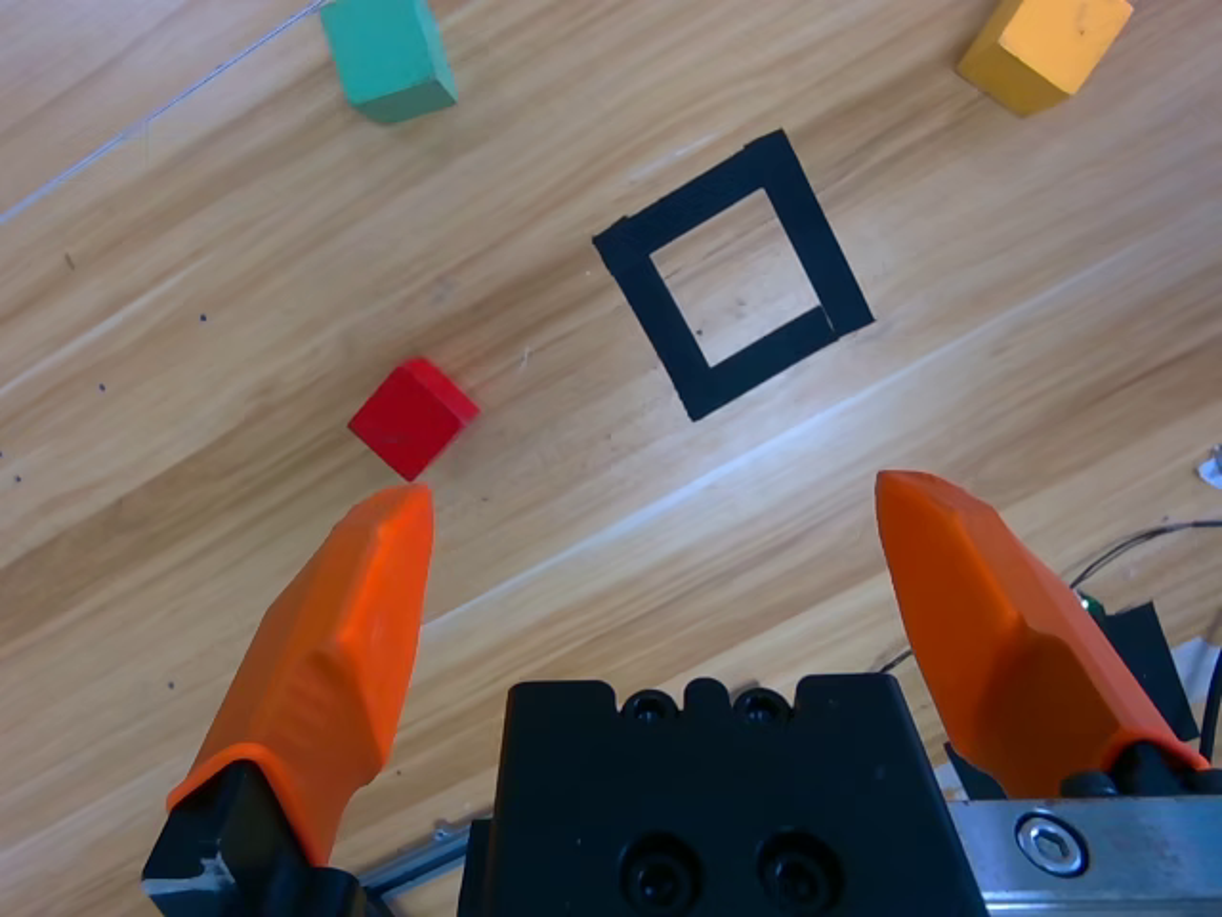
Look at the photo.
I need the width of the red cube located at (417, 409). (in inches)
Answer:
1.9 in.
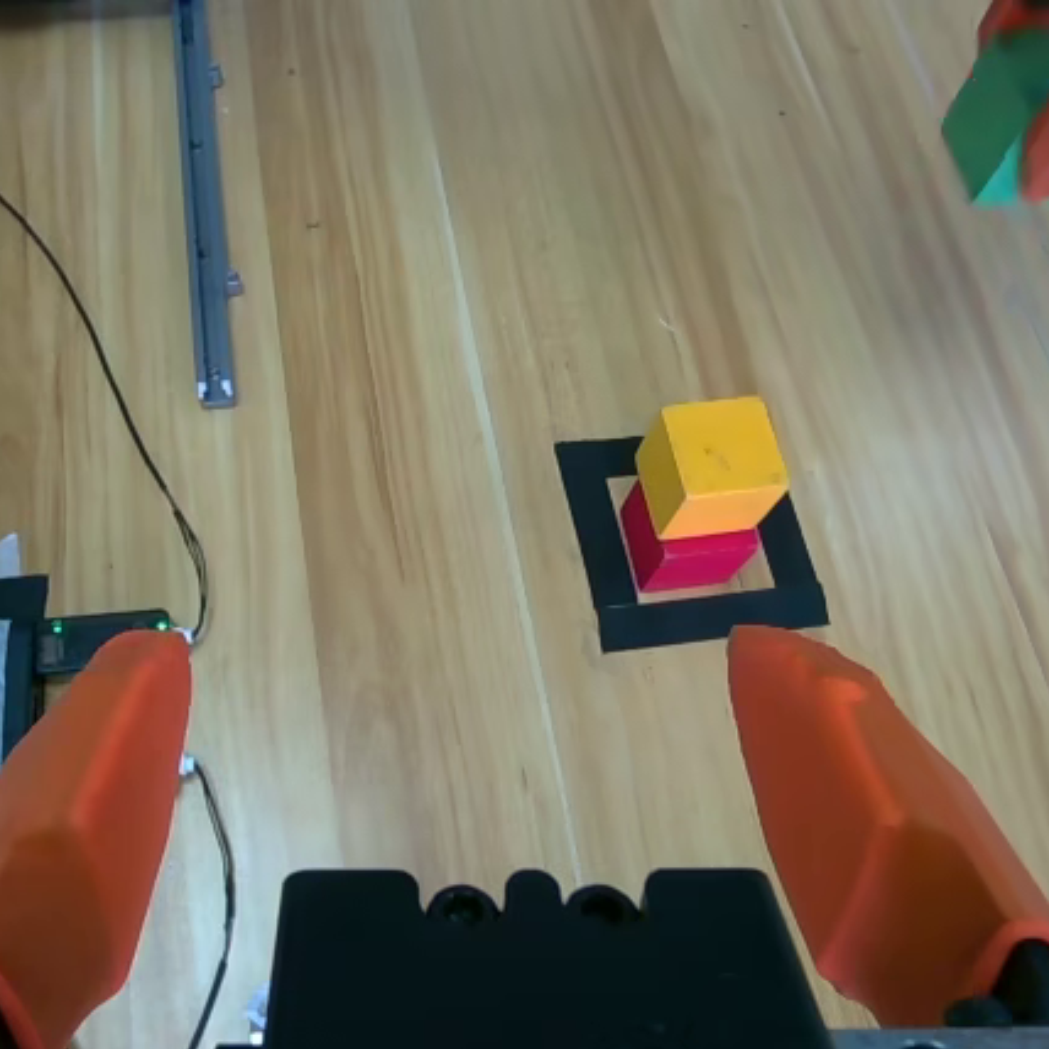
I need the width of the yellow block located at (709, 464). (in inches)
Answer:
2.0 in.
